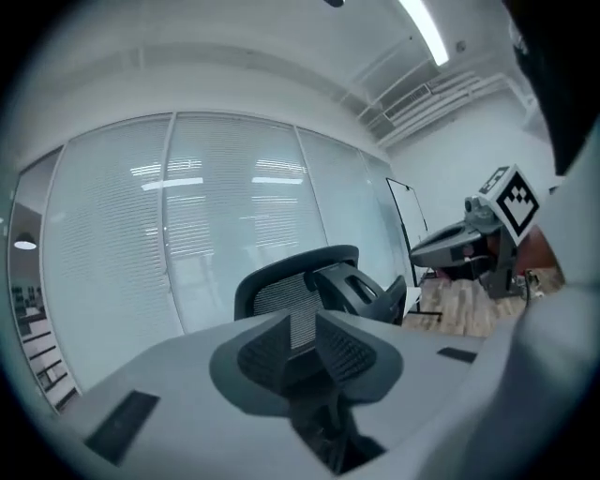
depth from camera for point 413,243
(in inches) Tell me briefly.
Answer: The range from the camera to point 413,243 is 54 inches.
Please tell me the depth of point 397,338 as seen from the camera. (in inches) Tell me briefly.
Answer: The photo places point 397,338 at a depth of 2 inches.
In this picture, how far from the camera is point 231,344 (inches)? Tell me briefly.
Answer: Point 231,344 lies at roughly 2 inches from the camera.
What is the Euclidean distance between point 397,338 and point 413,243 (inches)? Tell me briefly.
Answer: The 3D distance between point 397,338 and point 413,243 comes to 71 inches.
